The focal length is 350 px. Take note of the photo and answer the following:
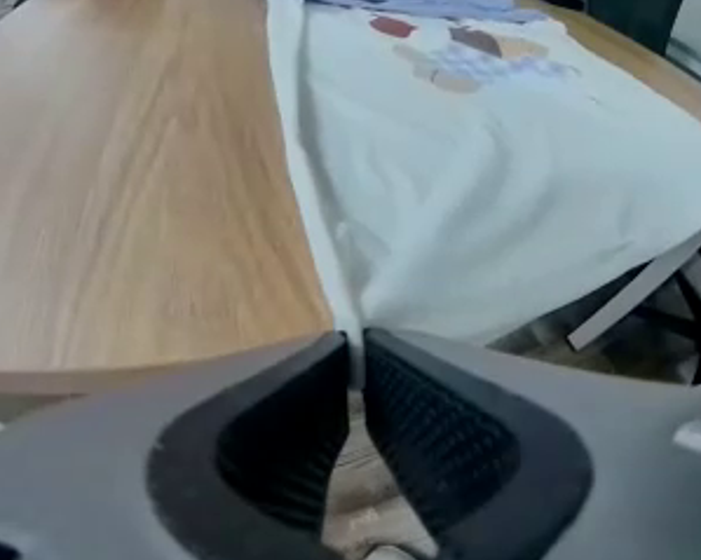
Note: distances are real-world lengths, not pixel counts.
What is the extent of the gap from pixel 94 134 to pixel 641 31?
1423 mm

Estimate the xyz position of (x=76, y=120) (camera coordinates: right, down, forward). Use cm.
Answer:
(-16.8, -8.4, 16.6)

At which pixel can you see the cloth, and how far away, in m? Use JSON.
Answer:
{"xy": [498, 158], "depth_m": 0.188}

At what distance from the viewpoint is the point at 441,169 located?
176mm

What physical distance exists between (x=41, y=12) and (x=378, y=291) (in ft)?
1.61

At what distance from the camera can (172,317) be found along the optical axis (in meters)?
0.12

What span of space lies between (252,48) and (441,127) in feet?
0.59

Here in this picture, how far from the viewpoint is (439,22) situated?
1.101ft

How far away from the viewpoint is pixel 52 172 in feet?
0.47

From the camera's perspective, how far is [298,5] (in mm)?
290

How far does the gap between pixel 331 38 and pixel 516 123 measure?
0.18 meters

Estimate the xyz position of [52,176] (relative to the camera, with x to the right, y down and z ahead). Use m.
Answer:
(-0.151, -0.041, 0.142)

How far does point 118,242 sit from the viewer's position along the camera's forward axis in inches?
5.23

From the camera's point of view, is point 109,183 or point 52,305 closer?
point 52,305

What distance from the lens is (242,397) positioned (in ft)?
0.25

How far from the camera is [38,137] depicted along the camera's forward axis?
154mm

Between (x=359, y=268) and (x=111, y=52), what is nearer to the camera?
(x=359, y=268)

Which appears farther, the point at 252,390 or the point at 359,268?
the point at 359,268
